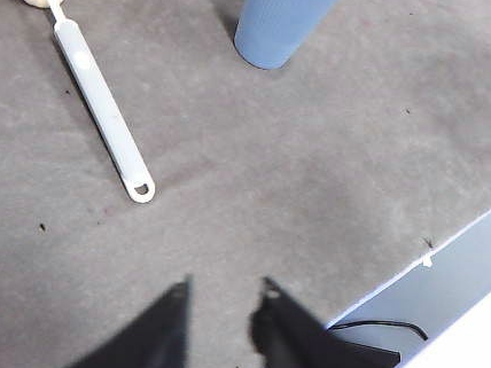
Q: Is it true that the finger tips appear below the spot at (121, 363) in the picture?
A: No.
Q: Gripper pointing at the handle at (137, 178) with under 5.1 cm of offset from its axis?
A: no
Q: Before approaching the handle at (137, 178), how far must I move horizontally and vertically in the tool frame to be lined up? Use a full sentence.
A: To line the gripper up with the handle at (137, 178) in its own frame, it should move 6.3 cm left and 5.1 cm down.
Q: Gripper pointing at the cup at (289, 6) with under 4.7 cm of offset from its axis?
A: no
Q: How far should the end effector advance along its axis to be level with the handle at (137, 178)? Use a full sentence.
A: Counting only the direction the gripper points, the handle at (137, 178) is ahead of the jaw tips by 23.8 cm.
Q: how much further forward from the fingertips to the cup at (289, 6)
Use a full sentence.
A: Ignoring sideways offset, the cup at (289, 6) is ahead of the fingertips along the gripper's pointing direction by 34.7 cm.
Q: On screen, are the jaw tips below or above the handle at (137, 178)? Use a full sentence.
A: The jaw tips appear below the handle at (137, 178) in the image.
